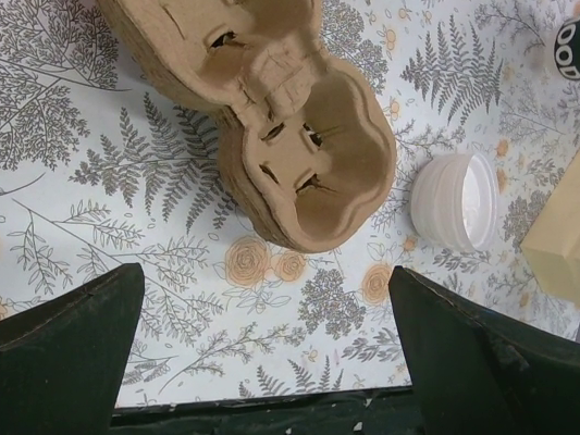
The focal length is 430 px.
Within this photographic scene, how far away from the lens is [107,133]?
10.06 inches

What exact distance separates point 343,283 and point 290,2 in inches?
9.29

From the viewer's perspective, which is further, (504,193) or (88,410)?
(504,193)

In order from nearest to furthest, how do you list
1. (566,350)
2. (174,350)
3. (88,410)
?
(566,350) → (88,410) → (174,350)

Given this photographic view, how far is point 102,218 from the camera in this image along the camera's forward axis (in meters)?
0.261

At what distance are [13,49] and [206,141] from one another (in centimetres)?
12.1

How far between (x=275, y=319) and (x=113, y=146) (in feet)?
0.605

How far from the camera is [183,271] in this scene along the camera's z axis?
297 mm

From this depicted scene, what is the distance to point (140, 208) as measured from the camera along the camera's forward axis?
10.78 inches

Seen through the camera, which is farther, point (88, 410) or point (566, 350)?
point (88, 410)

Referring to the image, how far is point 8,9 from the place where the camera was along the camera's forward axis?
8.61 inches

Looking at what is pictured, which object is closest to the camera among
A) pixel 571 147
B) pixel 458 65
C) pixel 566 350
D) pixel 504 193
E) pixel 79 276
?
pixel 566 350

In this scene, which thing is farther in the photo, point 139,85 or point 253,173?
point 139,85

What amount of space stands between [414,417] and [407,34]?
1.323ft

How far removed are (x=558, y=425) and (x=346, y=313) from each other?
33.6 centimetres

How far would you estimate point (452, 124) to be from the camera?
43.7 cm

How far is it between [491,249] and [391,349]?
182 mm

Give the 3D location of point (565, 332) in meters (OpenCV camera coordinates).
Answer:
(0.431, 0.180, 0.678)

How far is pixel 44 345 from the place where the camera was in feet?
0.269

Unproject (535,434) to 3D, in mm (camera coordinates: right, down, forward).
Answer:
(40, 35, 70)

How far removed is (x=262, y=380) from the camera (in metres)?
0.352

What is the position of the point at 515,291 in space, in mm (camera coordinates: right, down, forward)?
(294, 97, 564)

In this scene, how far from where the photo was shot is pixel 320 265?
368 millimetres
